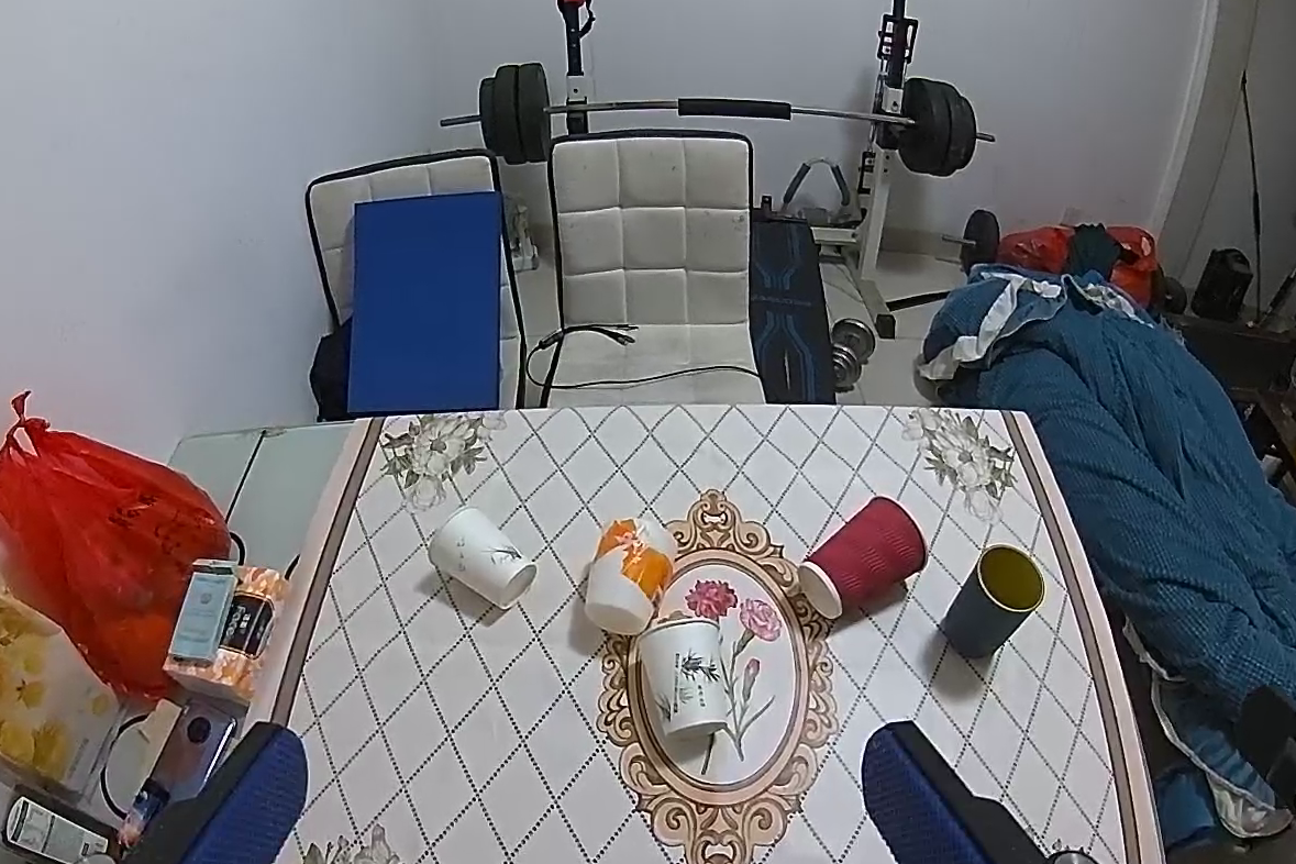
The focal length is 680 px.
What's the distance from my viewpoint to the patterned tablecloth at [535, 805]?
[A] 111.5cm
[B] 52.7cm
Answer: B
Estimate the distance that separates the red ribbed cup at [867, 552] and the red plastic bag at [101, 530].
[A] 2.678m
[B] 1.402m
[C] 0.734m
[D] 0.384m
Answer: C
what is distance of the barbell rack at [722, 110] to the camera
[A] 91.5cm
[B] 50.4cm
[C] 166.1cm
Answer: C
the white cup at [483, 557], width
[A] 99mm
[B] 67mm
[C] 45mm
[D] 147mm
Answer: B
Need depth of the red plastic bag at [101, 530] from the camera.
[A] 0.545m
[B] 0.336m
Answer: A
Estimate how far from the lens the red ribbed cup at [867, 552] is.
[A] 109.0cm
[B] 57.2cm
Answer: B
